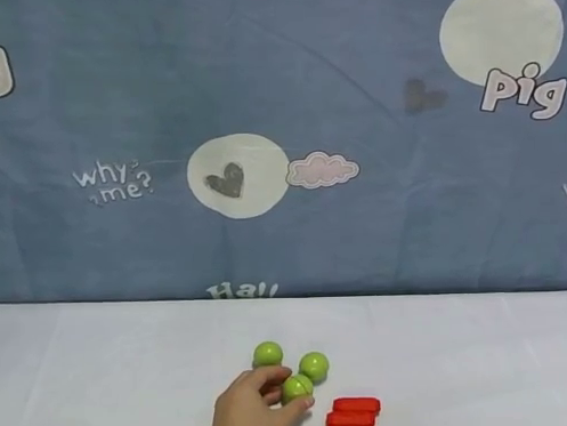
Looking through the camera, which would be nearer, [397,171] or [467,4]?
[467,4]

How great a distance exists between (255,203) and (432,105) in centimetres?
26.0

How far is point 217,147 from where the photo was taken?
2.182 feet

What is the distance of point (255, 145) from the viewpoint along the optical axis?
667 millimetres

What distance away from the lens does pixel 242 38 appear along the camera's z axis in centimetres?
59.5

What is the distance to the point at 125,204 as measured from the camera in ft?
2.319

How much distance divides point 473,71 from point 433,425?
1.443 feet

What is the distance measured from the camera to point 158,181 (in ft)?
2.276

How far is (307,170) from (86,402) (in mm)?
368

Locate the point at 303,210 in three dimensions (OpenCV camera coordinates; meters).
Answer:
(0.027, -0.005, 0.740)

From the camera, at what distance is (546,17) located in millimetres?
541

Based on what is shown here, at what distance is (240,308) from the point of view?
0.800 m

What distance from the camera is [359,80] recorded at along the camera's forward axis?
0.631 metres

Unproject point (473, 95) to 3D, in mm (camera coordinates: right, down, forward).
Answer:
(228, -157, 630)

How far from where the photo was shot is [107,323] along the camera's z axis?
758 millimetres

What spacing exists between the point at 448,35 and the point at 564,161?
24.4 cm

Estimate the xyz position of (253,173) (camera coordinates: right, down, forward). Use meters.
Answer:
(-0.036, -0.055, 0.686)

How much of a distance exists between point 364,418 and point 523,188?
1.244ft

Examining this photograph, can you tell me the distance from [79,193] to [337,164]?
31.1 cm
